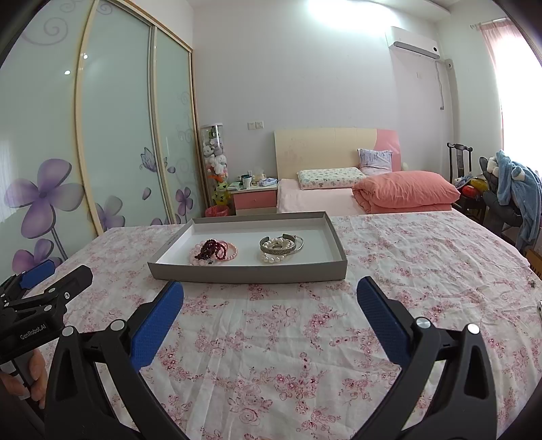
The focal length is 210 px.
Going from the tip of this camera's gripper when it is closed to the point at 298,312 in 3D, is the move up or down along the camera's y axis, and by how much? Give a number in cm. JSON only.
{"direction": "down", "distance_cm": 8.1}

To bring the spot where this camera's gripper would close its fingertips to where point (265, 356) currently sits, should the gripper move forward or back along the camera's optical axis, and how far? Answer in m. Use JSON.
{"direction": "forward", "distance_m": 0.057}

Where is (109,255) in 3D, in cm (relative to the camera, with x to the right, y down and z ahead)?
(-41.4, 9.1, 41.6)

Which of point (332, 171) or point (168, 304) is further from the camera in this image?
point (332, 171)

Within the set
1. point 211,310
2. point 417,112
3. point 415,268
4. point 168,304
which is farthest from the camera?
point 417,112

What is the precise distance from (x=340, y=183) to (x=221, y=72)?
6.061 feet

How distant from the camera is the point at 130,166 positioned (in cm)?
116.7

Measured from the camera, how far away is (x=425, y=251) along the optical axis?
0.318 meters

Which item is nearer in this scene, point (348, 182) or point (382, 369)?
point (382, 369)

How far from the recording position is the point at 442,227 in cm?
39.0

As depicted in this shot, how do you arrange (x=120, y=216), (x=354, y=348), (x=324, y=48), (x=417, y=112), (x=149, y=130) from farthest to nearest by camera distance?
(x=417, y=112), (x=324, y=48), (x=149, y=130), (x=120, y=216), (x=354, y=348)

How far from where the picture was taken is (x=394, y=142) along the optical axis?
2045 mm

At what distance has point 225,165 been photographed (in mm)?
2200

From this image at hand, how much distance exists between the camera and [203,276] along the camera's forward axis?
307mm

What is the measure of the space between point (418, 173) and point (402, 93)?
5.114 feet

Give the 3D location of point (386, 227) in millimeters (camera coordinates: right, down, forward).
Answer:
(270, 17, 434)

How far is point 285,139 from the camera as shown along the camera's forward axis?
7.082ft

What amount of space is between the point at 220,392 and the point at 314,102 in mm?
2467

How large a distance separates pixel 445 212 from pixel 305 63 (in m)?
2.256

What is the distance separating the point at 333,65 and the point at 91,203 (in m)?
2.599

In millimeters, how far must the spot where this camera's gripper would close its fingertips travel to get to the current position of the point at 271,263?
229

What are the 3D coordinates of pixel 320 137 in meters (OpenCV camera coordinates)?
(0.550, -0.896, 2.123)

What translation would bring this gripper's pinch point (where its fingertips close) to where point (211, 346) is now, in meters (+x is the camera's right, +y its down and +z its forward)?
(-0.068, 0.108, 0.070)

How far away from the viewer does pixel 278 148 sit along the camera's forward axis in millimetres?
2189

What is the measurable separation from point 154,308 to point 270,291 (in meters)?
0.226

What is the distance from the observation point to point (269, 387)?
0.151 m
